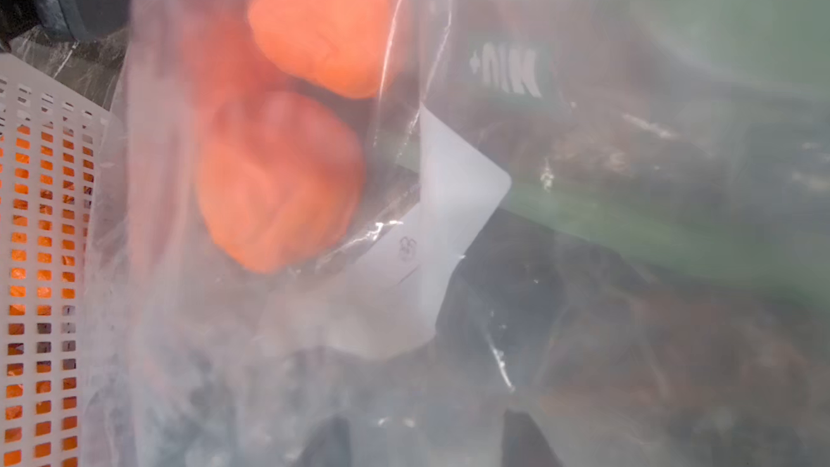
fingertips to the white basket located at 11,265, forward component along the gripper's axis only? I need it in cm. 14.1 centimeters
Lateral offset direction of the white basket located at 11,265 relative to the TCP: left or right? left
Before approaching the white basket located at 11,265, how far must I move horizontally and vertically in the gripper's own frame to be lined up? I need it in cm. left 24.5 centimeters, down 5.7 centimeters
